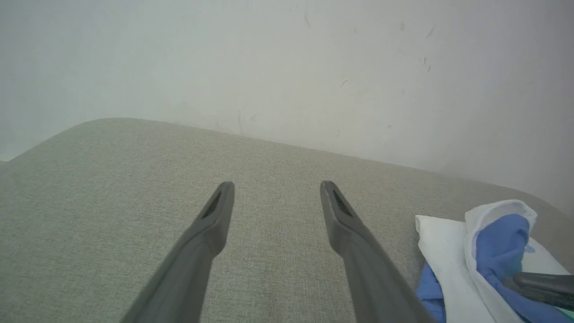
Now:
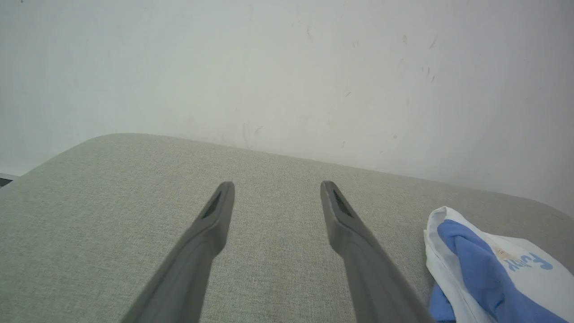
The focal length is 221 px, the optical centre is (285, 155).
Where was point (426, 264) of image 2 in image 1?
[418, 248]
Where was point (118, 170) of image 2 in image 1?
[112, 154]
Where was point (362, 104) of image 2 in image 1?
[358, 93]
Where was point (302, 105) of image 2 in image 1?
[299, 92]
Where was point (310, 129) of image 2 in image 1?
[305, 118]
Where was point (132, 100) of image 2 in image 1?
[124, 84]
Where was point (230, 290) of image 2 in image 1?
[227, 269]
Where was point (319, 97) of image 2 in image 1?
[315, 85]
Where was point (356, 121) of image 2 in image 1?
[352, 110]
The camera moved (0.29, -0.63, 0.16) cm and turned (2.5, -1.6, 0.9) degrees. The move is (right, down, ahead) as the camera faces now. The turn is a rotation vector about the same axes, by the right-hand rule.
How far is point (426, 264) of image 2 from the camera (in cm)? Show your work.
Match in image 1: (418, 248)
Lens distortion: small
Corrected for the turn = (418, 248) rotated by (-2.5, 1.6, -0.9) degrees = (431, 259)
Parallax in x = 431 - 426 = 5 px, too small to triangulate
Estimated depth ~ 23.7 cm
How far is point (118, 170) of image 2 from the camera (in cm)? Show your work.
Match in image 1: (112, 154)
Lens distortion: small
Corrected for the turn = (112, 154) rotated by (-2.5, 1.6, -0.9) degrees = (122, 166)
Parallax in x = 122 - 118 = 4 px, too small to triangulate
Estimated depth ~ 33.2 cm
